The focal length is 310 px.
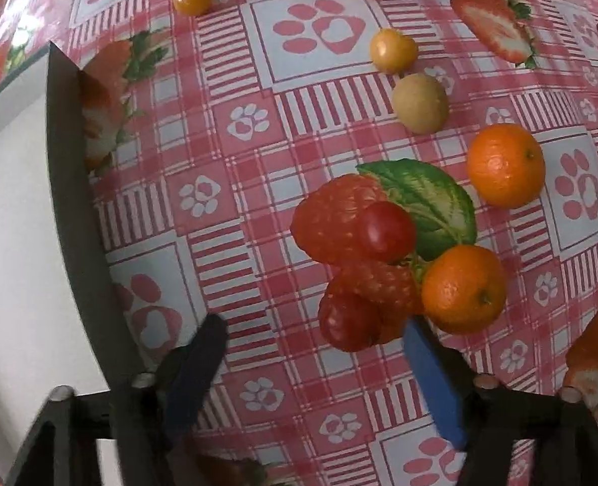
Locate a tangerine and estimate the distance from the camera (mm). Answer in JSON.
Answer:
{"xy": [463, 289], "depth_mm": 106}

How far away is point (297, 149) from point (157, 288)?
94 millimetres

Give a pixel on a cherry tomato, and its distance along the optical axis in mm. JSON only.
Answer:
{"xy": [349, 321], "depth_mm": 121}

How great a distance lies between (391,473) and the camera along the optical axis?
0.133 meters

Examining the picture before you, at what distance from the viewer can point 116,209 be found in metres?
0.140

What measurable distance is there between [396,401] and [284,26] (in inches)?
8.08

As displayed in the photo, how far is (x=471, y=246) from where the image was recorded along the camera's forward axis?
114 mm

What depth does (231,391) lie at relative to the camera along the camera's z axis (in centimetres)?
13.6

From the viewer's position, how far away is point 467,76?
137 mm

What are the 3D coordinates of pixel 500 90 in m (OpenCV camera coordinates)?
(0.116, -0.088, 0.137)

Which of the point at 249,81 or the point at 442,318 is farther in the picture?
the point at 249,81

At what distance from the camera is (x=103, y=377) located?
10.0cm

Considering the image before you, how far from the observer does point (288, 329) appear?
13.6cm

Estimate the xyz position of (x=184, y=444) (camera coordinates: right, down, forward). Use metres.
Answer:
(-0.063, 0.109, 0.134)

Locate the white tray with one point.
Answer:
[9, 245]

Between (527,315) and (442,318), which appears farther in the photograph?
(527,315)

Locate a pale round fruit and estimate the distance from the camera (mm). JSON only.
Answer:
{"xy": [420, 103], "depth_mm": 117}

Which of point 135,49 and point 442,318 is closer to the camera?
point 442,318

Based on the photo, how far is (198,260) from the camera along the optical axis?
138 mm

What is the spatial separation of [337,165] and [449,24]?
12.2 cm

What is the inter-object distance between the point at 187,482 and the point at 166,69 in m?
0.216
